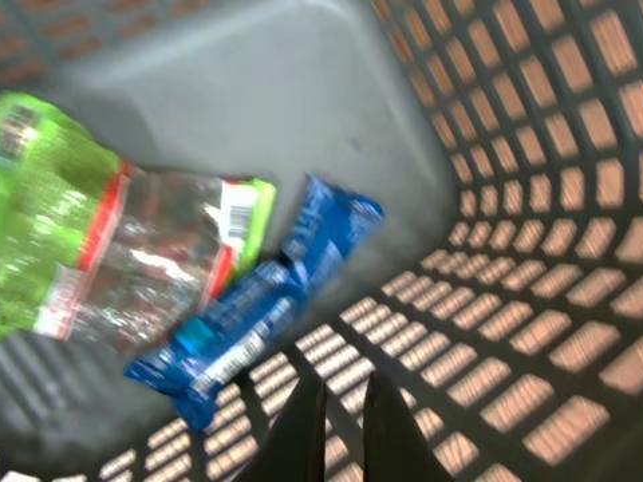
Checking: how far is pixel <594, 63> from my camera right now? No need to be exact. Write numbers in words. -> twenty-one centimetres
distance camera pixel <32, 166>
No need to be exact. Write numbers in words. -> twenty-two centimetres
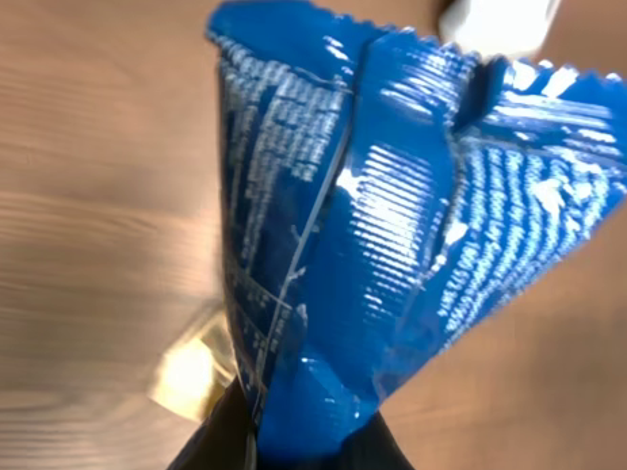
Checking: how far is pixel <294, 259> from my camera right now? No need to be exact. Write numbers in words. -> seven centimetres
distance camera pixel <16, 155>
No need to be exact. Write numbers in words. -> thirty-five centimetres
